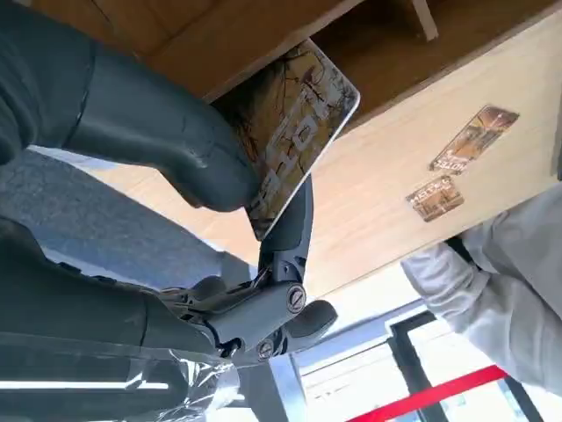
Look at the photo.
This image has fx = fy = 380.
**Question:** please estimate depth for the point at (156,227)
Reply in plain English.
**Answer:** Approximately 5.2 ft.

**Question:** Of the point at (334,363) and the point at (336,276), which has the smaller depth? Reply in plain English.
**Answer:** The point at (336,276) is closer.

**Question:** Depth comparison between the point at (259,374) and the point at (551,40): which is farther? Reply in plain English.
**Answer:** Looks like the point at (259,374).

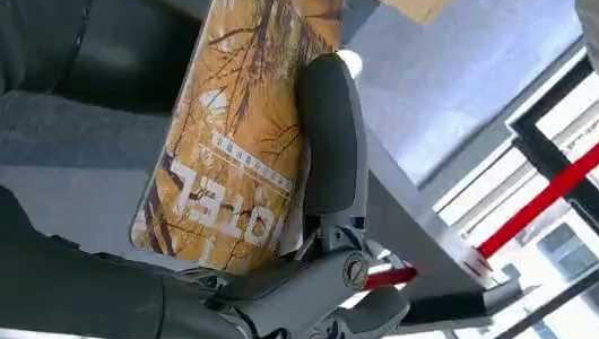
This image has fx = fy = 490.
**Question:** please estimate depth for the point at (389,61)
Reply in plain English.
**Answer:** Approximately 7.1 ft.

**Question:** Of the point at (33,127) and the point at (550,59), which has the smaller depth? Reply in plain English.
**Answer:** The point at (33,127) is closer.

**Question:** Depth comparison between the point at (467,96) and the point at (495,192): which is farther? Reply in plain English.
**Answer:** Looks like the point at (495,192).

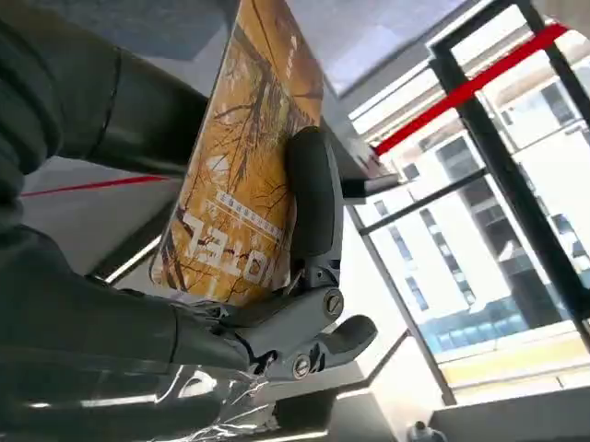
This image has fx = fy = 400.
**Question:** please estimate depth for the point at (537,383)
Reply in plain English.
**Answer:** Approximately 11.6 ft.

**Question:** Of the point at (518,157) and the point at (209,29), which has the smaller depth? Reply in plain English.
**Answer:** The point at (209,29) is closer.

